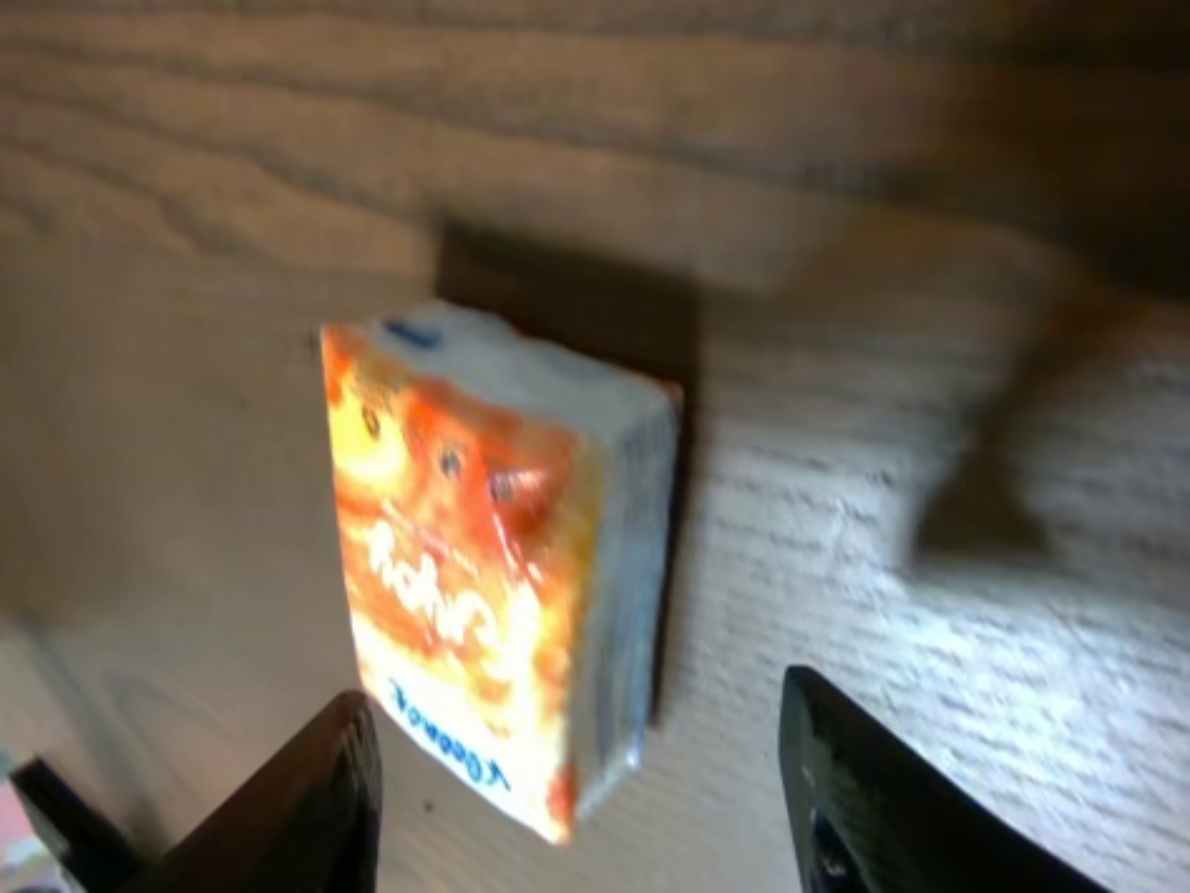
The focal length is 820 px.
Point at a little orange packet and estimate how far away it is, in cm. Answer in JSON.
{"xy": [499, 438], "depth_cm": 10.3}
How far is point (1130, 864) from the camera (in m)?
0.100
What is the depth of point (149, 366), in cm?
21.5
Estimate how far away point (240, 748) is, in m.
0.286
